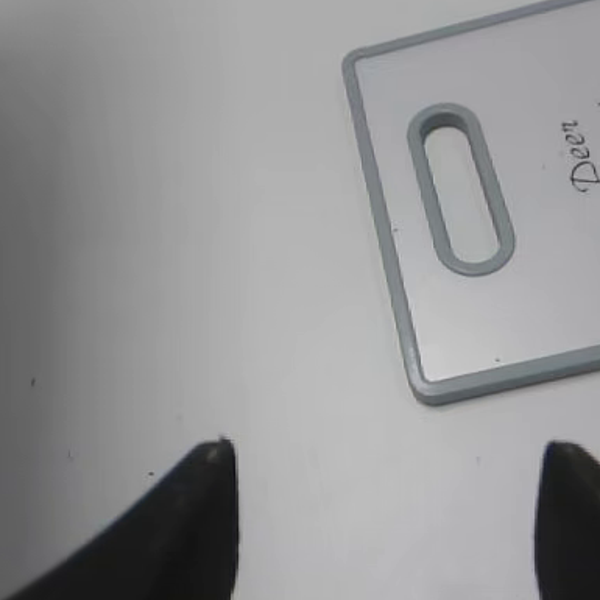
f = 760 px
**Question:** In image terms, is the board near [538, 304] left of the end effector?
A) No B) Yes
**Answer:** A

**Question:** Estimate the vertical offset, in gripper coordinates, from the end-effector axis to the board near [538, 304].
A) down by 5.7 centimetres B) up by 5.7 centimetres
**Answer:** A

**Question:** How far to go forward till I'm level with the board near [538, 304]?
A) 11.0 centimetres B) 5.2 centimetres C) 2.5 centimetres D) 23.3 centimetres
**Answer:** D

